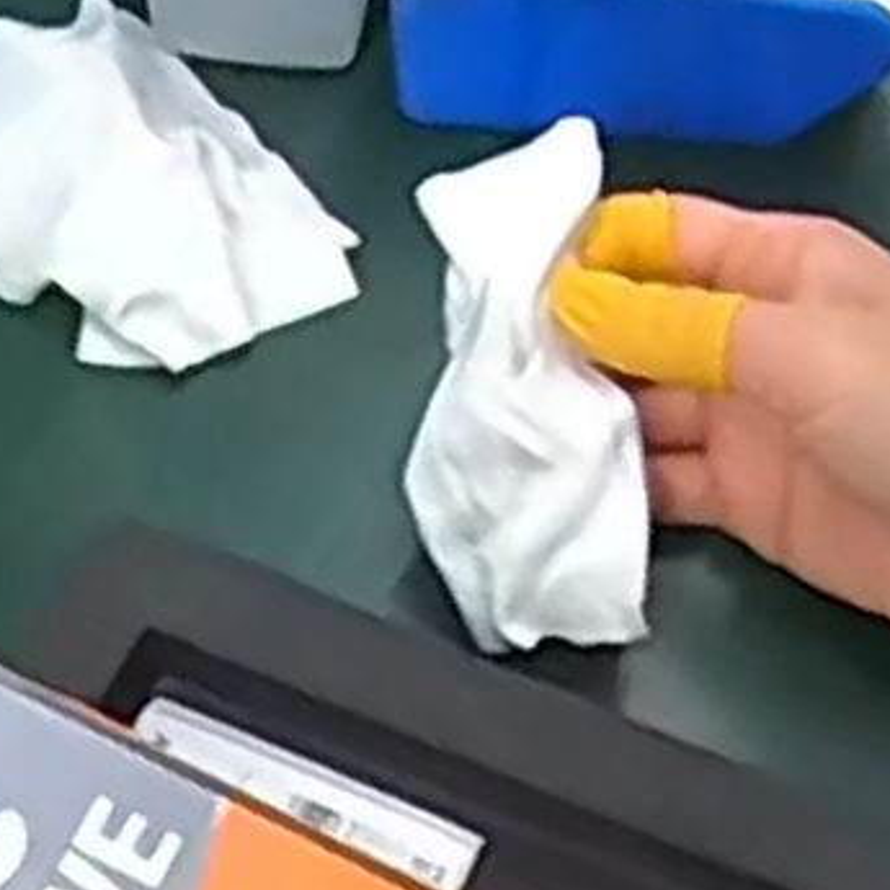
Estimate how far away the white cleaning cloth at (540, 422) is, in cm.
39.7
